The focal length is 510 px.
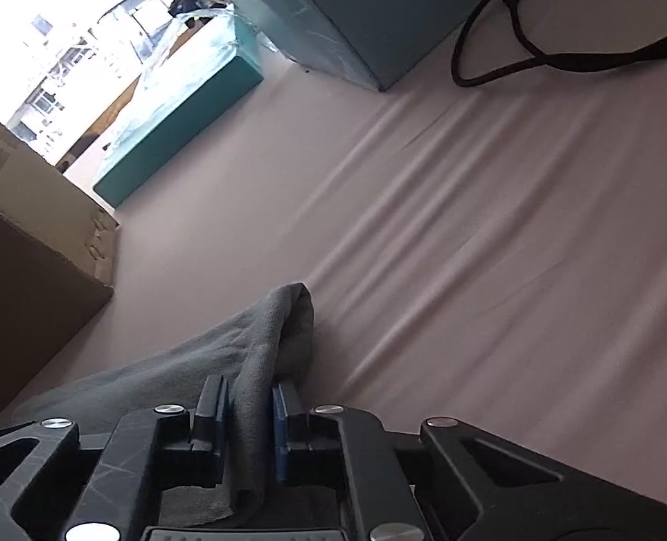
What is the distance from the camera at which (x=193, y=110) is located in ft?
1.465

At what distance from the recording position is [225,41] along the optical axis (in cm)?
48.4

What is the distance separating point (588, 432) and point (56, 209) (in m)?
0.373

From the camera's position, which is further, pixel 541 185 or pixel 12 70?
pixel 12 70

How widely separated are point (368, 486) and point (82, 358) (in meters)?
0.301

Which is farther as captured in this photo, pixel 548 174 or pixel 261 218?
pixel 261 218

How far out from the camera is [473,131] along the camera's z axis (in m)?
0.207

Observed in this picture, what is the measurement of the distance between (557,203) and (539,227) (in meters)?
0.011

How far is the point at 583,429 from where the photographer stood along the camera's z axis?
11.1 centimetres

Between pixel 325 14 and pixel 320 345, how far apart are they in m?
0.170

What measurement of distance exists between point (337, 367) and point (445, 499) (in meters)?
0.101

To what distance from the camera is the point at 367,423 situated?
9.3cm

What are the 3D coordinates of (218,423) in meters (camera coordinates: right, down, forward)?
(-0.022, 0.030, 0.097)

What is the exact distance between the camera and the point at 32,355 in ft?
1.124

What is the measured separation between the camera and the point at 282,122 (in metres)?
0.343

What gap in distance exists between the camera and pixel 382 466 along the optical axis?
0.076m

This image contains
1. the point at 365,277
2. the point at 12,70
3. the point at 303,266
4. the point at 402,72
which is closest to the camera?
the point at 365,277

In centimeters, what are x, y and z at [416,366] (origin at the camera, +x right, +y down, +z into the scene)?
(2.6, 2.9, 15.5)

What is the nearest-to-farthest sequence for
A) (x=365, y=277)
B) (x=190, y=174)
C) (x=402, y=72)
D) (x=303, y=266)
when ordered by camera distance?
(x=365, y=277) < (x=303, y=266) < (x=402, y=72) < (x=190, y=174)

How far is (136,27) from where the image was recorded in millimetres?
3065

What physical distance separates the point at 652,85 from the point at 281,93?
0.930 ft

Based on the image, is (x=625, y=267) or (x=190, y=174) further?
(x=190, y=174)

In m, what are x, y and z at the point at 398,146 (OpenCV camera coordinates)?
(0.031, -0.057, 0.235)
